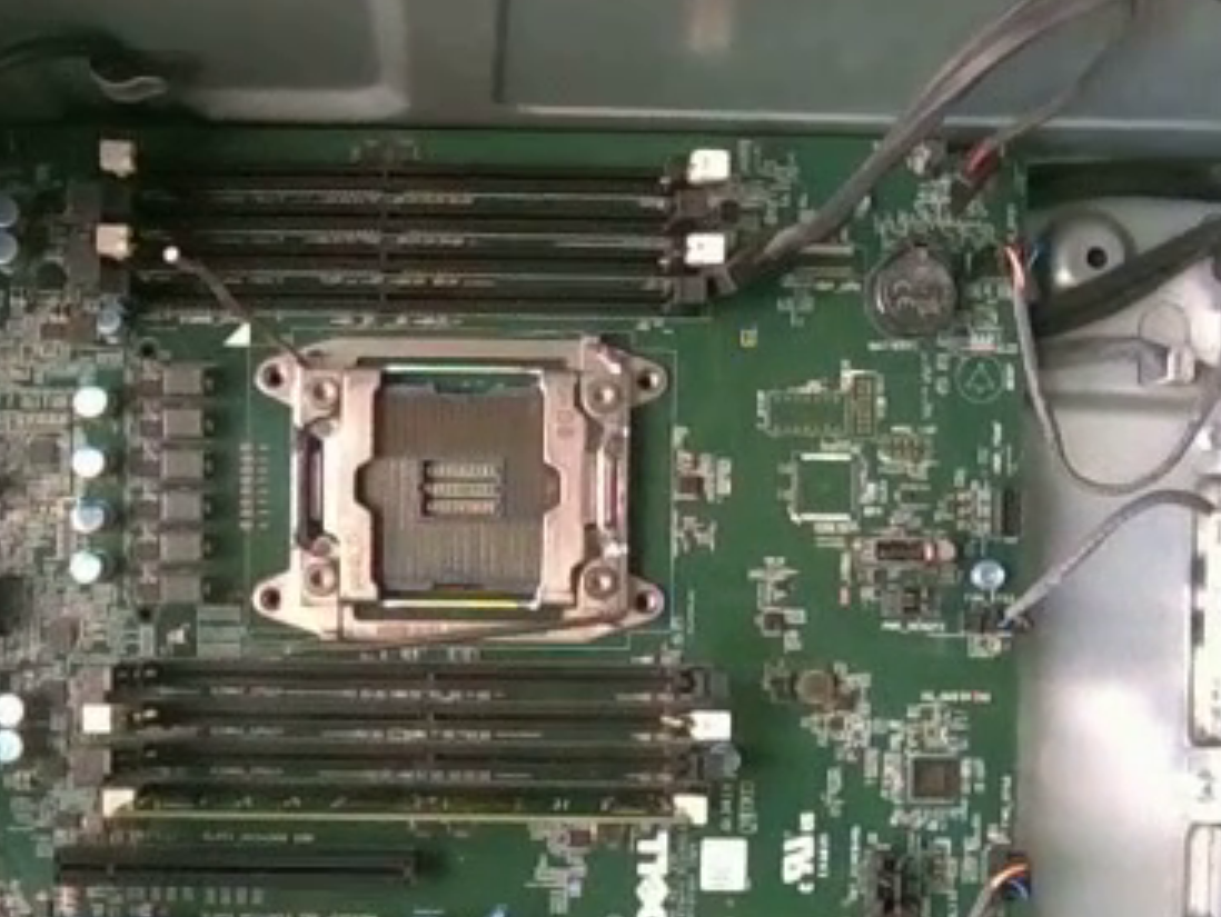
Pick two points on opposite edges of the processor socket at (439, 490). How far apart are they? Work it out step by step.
Real span ≈ 8.3 cm
Endpoints: (295, 490), (625, 490)
Span in pixels = 625 - 295 = 330 px
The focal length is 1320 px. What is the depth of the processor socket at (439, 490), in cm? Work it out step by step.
Depth = focal length * real span / span in pixels = 1320 * 8.3 / 330 = 33.2 cm
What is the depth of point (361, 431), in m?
0.33
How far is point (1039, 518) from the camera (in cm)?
34.3
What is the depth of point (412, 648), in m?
0.34
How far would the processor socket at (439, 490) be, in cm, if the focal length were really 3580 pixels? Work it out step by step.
Depth = focal length * real span / span in pixels = 3580 * 8.3 / 330 = 90.0 cm
